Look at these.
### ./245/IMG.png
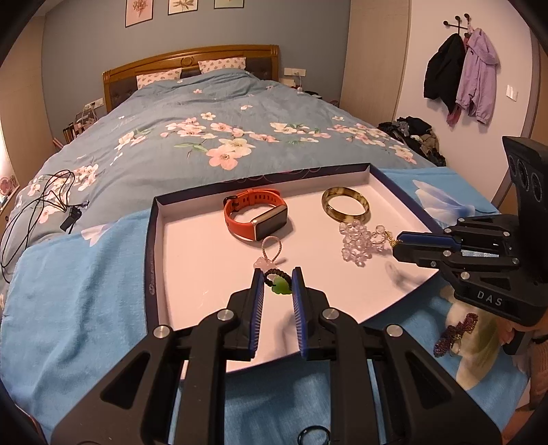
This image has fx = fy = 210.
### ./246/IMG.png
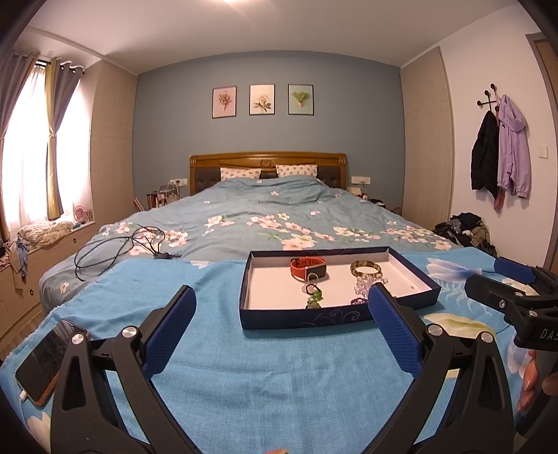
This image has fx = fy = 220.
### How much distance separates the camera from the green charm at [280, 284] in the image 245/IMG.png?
0.131 meters, roughly.

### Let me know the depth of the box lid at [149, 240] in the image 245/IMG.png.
Somewhere near 0.165 meters.

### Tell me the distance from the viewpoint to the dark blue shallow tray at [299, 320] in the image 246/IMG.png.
Maybe 0.244 meters.

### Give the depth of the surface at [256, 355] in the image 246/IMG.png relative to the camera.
I'd estimate 0.203 meters.

